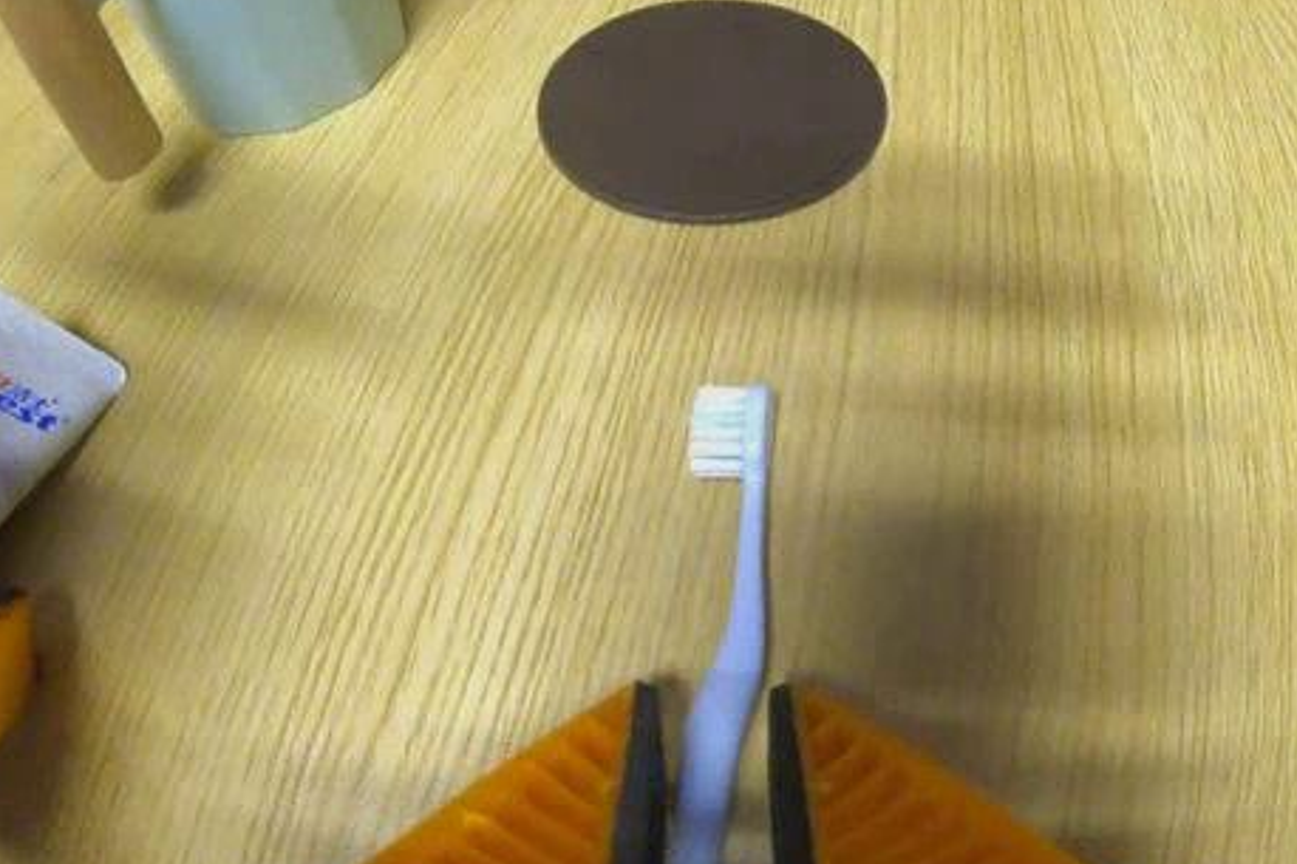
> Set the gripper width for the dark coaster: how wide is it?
around 9.3 centimetres
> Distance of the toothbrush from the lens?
around 18.4 centimetres
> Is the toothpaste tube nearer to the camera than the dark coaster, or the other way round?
the toothpaste tube
